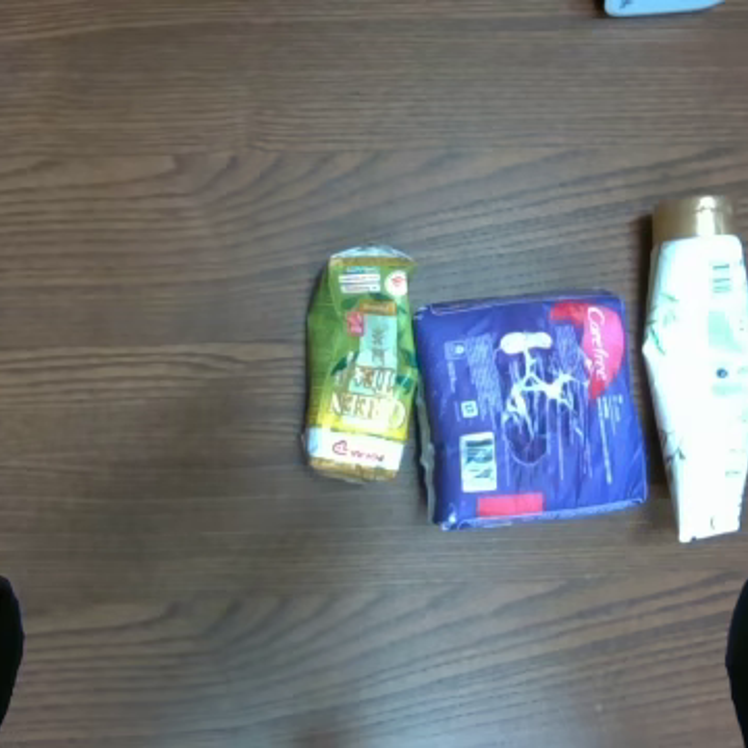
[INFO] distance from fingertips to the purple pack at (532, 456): 29.7 cm
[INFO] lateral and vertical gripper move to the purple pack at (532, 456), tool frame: right 9.5 cm, down 13.3 cm
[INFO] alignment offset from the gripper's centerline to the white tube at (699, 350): right 20.7 cm, down 9.5 cm
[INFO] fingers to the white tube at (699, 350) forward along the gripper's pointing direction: 30.8 cm
